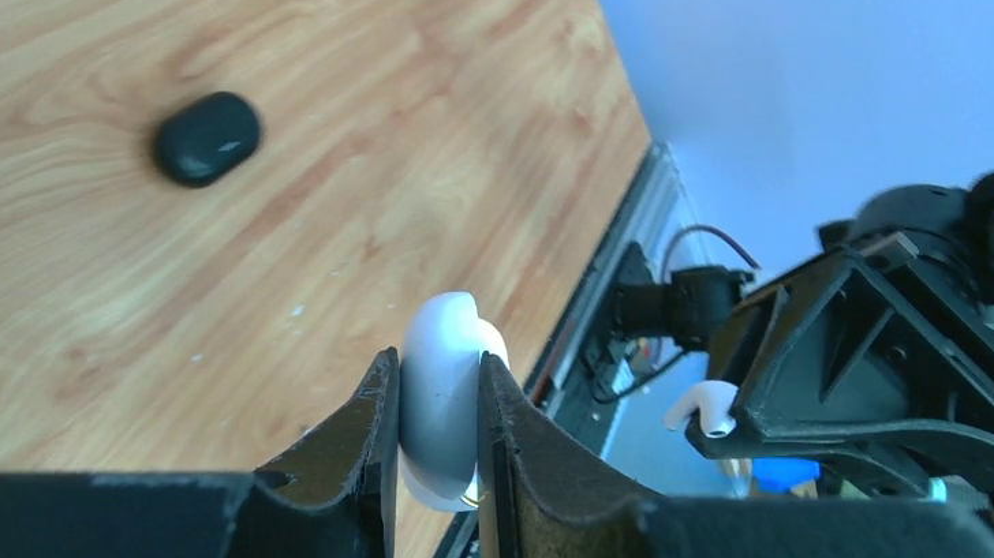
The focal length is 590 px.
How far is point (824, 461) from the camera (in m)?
0.232
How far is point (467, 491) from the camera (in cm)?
13.9
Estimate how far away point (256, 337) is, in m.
0.347
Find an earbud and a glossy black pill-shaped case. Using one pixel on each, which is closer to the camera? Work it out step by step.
Earbud: at (451, 334), depth ~ 14.2 cm
Glossy black pill-shaped case: at (209, 137), depth ~ 30.9 cm
Comparison: 14.2 < 30.9
Closer to the camera: earbud
